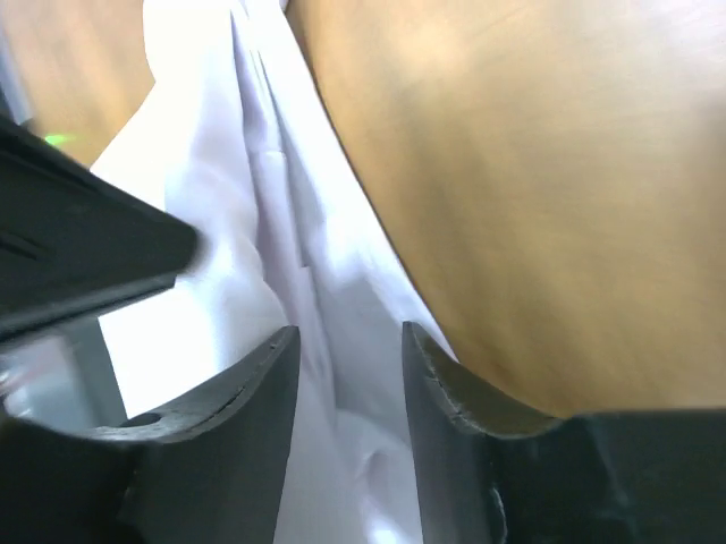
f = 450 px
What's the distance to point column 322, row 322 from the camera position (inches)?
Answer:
Roughly 6.7 inches from the viewpoint.
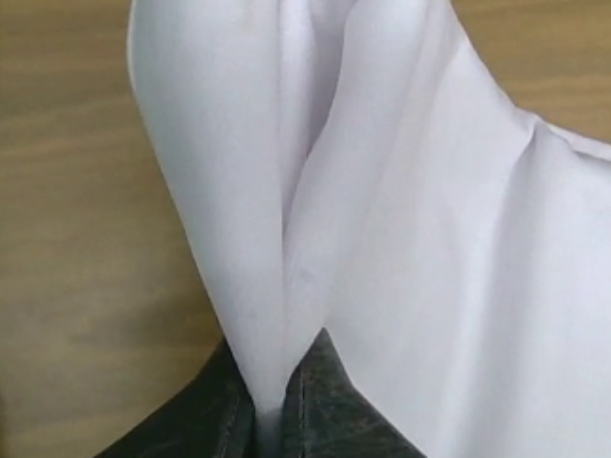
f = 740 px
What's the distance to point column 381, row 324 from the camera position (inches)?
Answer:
Roughly 7.7 inches from the viewpoint.
